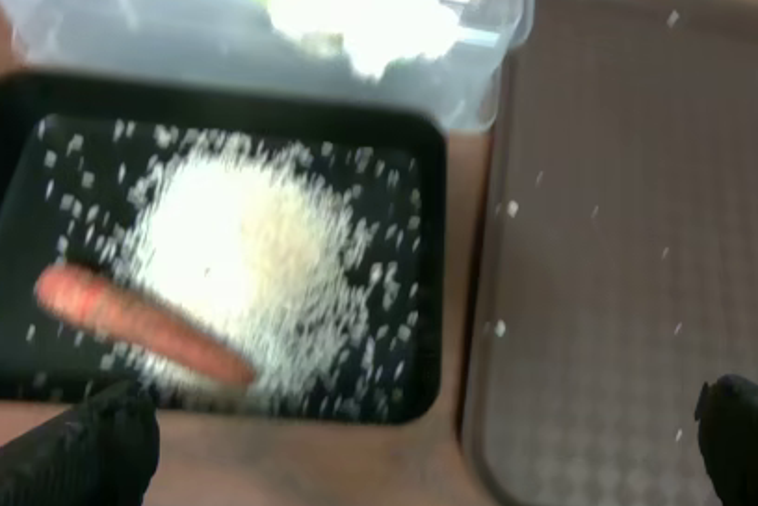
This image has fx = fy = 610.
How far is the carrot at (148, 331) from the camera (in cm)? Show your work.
True span ~ 12.5 cm
Opposite edges: (40, 279), (253, 381)
Apparent span = sqrt((253 - 40)**2 + (381 - 279)**2) = 236 px
Distance = focal length * true span / apparent span = 610 * 12.5 / 236 = 32.3 cm
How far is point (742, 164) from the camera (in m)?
0.44
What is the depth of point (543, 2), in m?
0.48
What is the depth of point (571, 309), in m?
0.38
